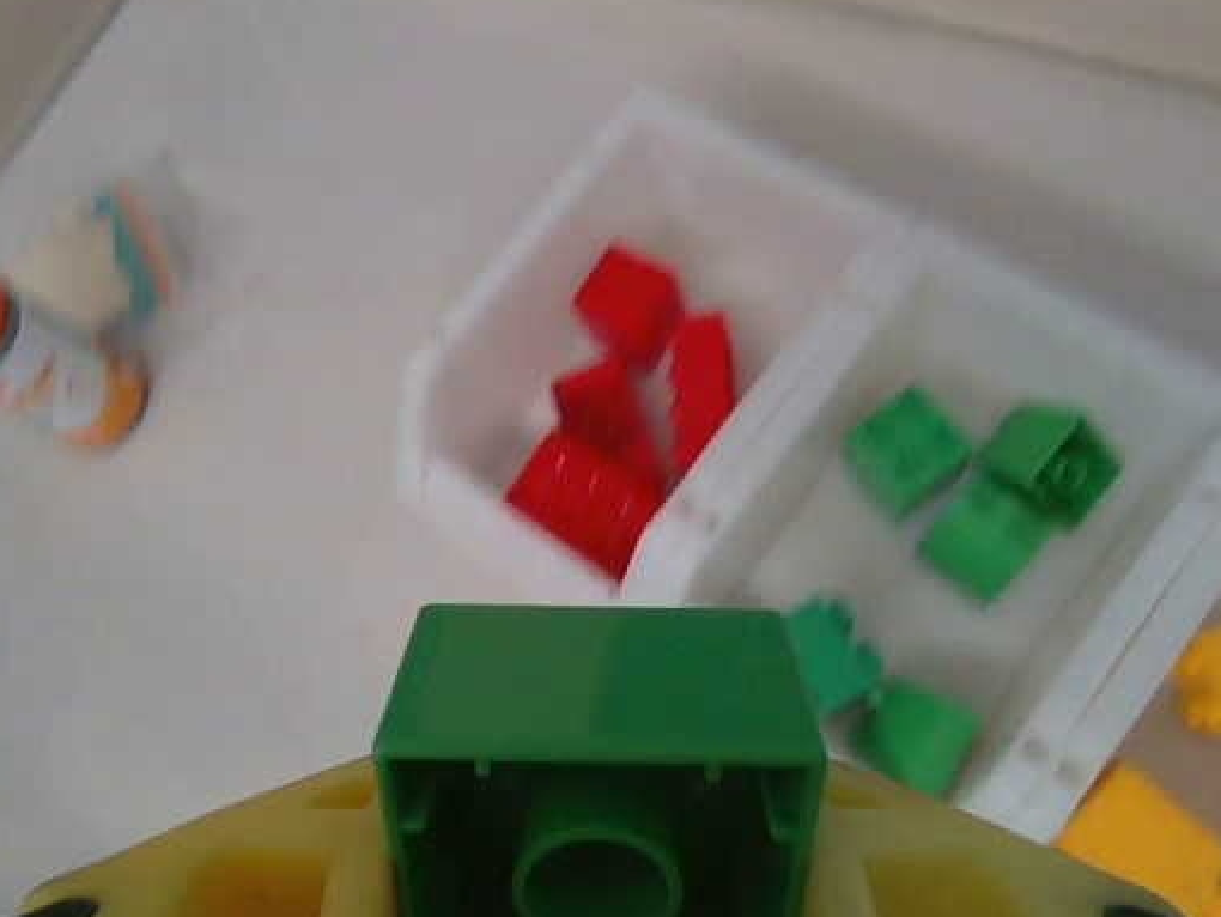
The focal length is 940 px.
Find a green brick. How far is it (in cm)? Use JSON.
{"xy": [1049, 453], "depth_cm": 32.3}
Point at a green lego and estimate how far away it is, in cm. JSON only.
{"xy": [602, 774], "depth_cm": 7.3}
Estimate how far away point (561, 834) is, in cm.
6.9
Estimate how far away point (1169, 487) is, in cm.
29.6
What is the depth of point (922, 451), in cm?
32.7
